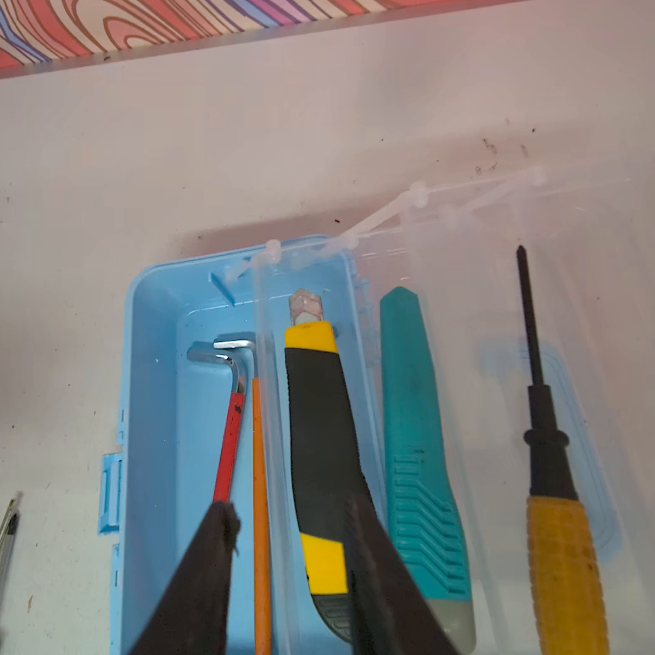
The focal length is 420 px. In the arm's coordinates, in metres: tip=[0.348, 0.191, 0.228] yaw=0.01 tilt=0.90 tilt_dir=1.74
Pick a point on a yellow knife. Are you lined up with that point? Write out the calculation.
Yellow knife: at (322, 461)
Where the gripper would land if lowered vertically: (326, 499)
Offset right in the image ~ -0.001 m
Offset up in the image ~ 0.016 m
Image right, in the arm's axes = (cos(yaw), sin(yaw)) = (cos(0.01), sin(0.01)) = (1.000, 0.010)
Image up, in the arm's axes = (-sin(yaw), cos(yaw)) = (-0.010, 1.000)
Move = offset right * image right + offset up * image up = -0.001 * (1.000, 0.010) + 0.016 * (-0.010, 1.000) = (-0.001, 0.016) m
New position = tip + move = (0.348, 0.191) + (-0.001, 0.016) = (0.347, 0.207) m
Length of the move = sqrt((-0.001)**2 + 0.016**2) = 0.016 m
Lined up (within 0.02 m)? 0.016 < 0.02, so yes
